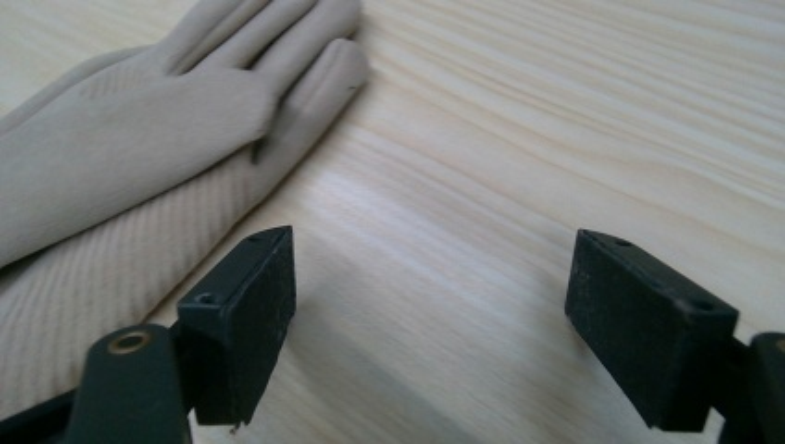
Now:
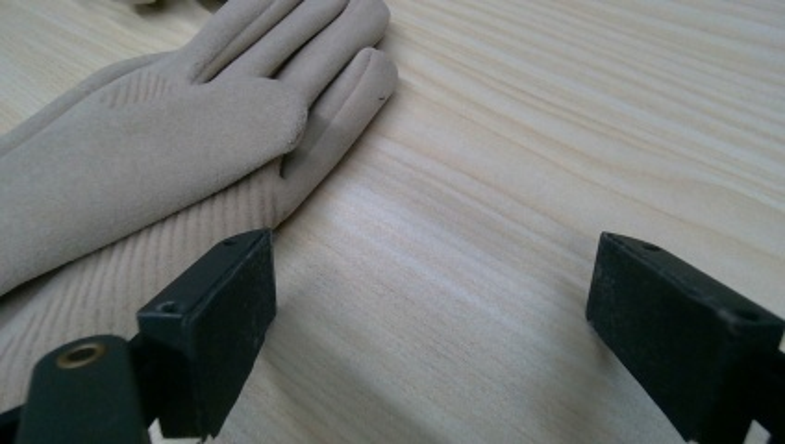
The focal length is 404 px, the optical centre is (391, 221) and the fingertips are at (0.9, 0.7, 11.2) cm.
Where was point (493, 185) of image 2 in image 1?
[459, 170]
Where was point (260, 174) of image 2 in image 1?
[232, 161]
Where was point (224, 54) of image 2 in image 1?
[201, 47]
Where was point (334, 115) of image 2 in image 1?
[305, 104]
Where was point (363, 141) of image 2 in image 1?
[335, 129]
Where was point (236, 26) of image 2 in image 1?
[211, 20]
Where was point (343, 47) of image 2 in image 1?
[314, 38]
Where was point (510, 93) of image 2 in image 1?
[479, 81]
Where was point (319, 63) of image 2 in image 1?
[291, 55]
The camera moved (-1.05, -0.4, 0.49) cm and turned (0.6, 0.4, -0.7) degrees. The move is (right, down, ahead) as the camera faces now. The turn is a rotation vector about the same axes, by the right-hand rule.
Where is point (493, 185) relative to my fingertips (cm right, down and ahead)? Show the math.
Match in image 1: (459, 170)
Lens distortion: small
With the camera's turn undone = (459, 170) rotated by (-0.6, -0.4, 0.7) degrees = (457, 175)
Disparity in x = 457 - 493 = -36 px
Pixels from centre = 457 - 391 = 66 px
Depth = (focal length × move right - pixels from centre × move ahead) / disparity = (404 × (-1.05) - 66 × 0.49) / (-36) = (-424.2 - 32.34) / (-36) = -456.54 / (-36) = 12.7 cm
Right of the camera = (x - centre x) × depth / focal length = (493 - 391) × 12.7 / 404 = 3.2 cm
Down from the camera = (y - centre y) × depth / focal length = (185 - 221) × 12.7 / 404 = -1.1 cm
Offset = (right, down, depth) - fingertips = (3.2, -1.1, 12.7) - (0.9, 0.7, 11.2) = (2.3, -1.8, 1.5) cm
Between the fingers? no
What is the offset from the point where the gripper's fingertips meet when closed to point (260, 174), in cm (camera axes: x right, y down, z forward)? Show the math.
Match in image 1: (232, 161)
Lens distortion: small
With the camera's turn undone = (232, 161) rotated by (-0.6, -0.4, 0.7) degrees = (230, 163)
Disparity in x = 230 - 260 = -30 px
Pixels from centre = 230 - 391 = -161 px
Depth = (focal length × move right - pixels from centre × move ahead) / disparity = (404 × (-1.05) - (-161) × 0.49) / (-30) = (-424.2 - (-78.89)) / (-30) = -345.31 / (-30) = 11.5 cm
Right of the camera = (x - centre x) × depth / focal length = (260 - 391) × 11.5 / 404 = -3.7 cm
Down from the camera = (y - centre y) × depth / focal length = (174 - 221) × 11.5 / 404 = -1.3 cm
Offset = (right, down, depth) - fingertips = (-3.7, -1.3, 11.5) - (0.9, 0.7, 11.2) = (-4.6, -2.0, 0.3) cm
Between the fingers? maybe
